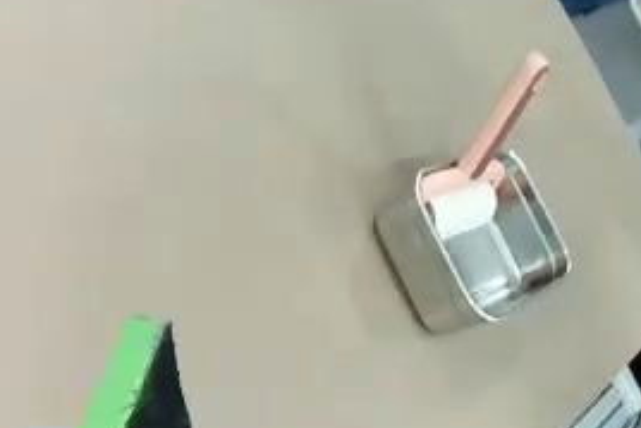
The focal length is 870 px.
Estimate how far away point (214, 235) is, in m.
0.522
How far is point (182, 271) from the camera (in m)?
0.489
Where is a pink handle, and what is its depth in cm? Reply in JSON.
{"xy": [484, 151], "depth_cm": 66.1}
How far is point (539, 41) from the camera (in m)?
1.101
